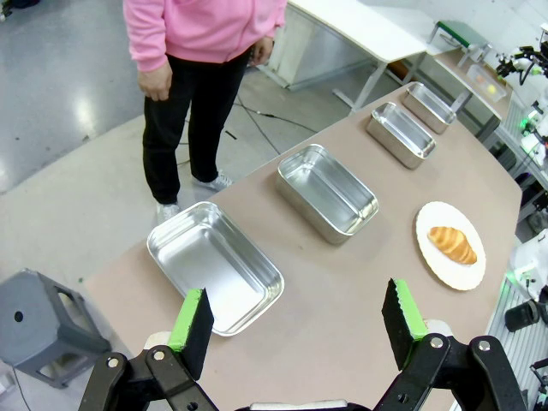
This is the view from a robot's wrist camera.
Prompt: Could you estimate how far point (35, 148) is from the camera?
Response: roughly 141.5 cm

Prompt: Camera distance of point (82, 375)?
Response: roughly 96.7 cm

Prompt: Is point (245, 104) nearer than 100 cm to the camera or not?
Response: no

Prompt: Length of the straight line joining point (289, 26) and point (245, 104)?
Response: roughly 66.8 cm

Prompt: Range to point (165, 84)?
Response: roughly 73.5 cm

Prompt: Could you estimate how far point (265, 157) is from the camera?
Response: roughly 181.6 cm

